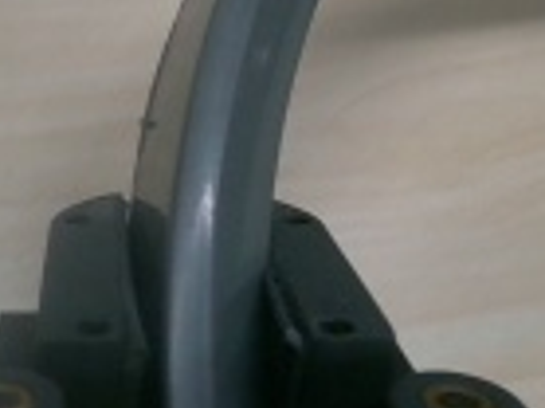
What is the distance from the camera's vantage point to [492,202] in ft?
0.623

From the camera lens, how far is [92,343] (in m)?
0.074

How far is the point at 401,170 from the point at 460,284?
0.026 m

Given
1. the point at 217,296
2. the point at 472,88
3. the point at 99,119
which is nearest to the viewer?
the point at 217,296

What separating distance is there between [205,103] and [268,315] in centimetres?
2.2

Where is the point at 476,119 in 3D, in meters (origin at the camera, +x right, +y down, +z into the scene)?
(0.043, -0.018, 0.198)

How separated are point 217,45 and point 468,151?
0.114 meters

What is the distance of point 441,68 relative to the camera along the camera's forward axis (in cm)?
20.1

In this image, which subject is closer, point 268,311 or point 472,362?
point 268,311

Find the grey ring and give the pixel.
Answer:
[205, 233]

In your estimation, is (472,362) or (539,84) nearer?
(472,362)

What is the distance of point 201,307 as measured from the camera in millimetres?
82

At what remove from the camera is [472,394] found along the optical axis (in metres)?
0.078

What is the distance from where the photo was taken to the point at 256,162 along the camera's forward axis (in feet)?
0.292

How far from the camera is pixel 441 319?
6.79 inches

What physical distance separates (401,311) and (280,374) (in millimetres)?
93

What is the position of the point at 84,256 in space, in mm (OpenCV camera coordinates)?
(-20, 6, 89)

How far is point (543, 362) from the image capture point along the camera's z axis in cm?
17.7
